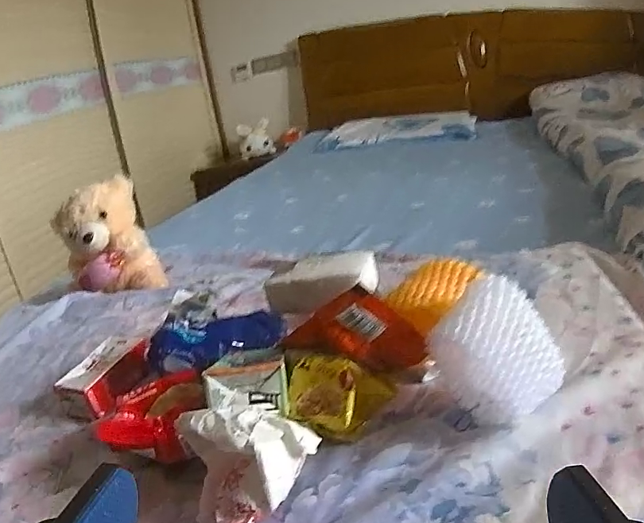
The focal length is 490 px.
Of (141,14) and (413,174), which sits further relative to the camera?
(141,14)

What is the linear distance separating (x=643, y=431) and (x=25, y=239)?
1.82 meters

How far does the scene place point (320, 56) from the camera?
2.34m

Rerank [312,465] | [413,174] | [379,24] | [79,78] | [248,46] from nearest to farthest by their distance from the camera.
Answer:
[312,465], [413,174], [79,78], [379,24], [248,46]

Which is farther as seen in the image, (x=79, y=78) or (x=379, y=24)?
(x=379, y=24)

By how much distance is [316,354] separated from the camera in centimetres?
29.1

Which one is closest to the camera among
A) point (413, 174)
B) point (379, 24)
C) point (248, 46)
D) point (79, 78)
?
point (413, 174)

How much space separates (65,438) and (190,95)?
245.7cm

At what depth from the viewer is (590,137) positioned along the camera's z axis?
1106 mm

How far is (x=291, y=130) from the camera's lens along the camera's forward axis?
2.53m

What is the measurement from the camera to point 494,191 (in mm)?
1051

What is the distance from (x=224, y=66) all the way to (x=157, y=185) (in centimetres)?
83.7

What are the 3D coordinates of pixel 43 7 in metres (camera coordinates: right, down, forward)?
(-1.118, -1.064, 1.556)

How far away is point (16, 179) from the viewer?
1.50 m

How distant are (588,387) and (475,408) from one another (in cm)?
8.2

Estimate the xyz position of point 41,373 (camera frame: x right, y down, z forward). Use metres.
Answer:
(-0.305, 0.111, 0.458)

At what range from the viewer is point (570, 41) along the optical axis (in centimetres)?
189.9

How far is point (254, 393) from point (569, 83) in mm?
2101

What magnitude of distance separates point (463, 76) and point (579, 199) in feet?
4.67

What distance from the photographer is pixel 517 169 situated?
1.25 metres

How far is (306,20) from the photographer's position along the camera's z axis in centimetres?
234.3

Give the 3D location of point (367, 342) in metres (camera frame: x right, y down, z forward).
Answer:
(0.027, 0.047, 0.285)
